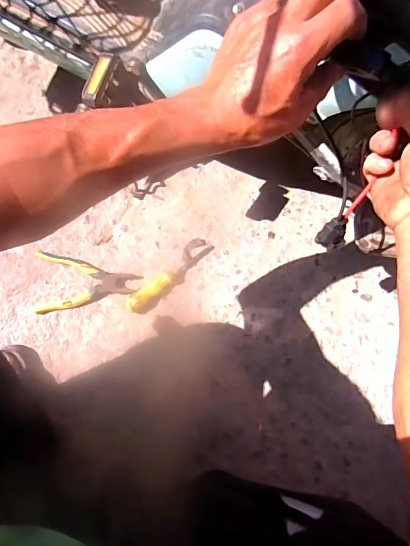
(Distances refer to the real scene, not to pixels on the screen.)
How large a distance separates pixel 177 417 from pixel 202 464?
9.5 cm

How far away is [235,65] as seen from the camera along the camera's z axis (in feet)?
0.96

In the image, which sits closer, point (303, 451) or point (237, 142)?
point (237, 142)

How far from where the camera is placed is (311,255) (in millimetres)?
727

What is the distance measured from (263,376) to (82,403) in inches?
13.72

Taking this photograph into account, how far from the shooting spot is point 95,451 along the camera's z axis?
594 millimetres

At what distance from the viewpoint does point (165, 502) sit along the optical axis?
57.8 cm

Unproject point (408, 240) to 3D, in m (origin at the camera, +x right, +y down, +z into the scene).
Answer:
(0.180, -0.027, 0.331)

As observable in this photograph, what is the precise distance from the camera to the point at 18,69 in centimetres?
72.7

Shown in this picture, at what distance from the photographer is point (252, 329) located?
26.85 inches

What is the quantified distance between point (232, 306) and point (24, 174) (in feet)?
1.62

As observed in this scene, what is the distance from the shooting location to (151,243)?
685 mm

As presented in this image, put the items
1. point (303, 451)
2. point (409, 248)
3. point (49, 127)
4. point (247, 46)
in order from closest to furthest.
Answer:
point (49, 127) → point (247, 46) → point (409, 248) → point (303, 451)

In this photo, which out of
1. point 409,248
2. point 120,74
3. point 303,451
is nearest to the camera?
point 409,248

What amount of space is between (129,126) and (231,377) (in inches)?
19.53

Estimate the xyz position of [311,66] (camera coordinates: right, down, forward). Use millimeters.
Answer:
(78, -151, 285)

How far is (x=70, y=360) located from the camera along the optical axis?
61.6cm

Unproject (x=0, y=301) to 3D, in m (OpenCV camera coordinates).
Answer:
(-0.392, 0.055, 0.628)

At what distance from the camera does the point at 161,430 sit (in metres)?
0.62

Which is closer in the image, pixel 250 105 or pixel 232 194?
pixel 250 105

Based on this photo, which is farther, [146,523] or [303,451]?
[303,451]

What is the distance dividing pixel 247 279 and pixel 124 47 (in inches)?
16.61

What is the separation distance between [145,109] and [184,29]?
0.21m
